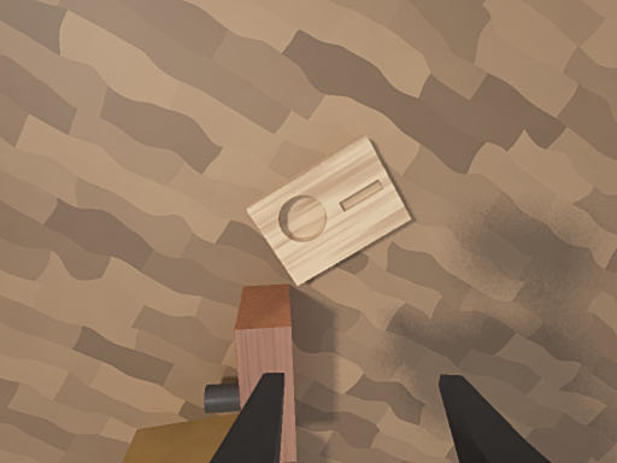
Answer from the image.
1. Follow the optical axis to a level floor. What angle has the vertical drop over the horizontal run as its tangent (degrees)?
73 degrees.
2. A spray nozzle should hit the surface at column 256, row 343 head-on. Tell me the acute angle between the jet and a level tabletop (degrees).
90 degrees.
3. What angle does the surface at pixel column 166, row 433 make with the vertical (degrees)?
0 degrees.
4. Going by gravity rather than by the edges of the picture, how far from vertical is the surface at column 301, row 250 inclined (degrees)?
90 degrees.
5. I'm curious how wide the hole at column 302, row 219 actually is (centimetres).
3 cm.
